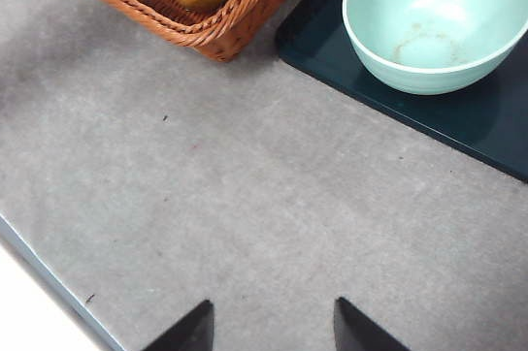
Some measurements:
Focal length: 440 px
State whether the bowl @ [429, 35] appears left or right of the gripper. Right, as far as I can tell.
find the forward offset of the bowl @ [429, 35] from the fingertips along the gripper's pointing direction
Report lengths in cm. Still 26.4 cm.
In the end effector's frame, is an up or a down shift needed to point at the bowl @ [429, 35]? In the end effector's frame, the vertical direction toward the bowl @ [429, 35] is up.
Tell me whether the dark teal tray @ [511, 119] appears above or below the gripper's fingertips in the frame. The dark teal tray @ [511, 119] appears above the gripper's fingertips in the frame.
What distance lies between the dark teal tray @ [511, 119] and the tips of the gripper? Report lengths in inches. About 10.2 in straight-line.
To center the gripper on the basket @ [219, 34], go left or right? It's left for the basket @ [219, 34].
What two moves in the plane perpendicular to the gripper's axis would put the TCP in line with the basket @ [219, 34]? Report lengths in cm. The gripper should go 3.9 cm left and 7.5 cm up.
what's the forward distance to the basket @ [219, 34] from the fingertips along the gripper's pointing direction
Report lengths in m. Something like 0.244 m.
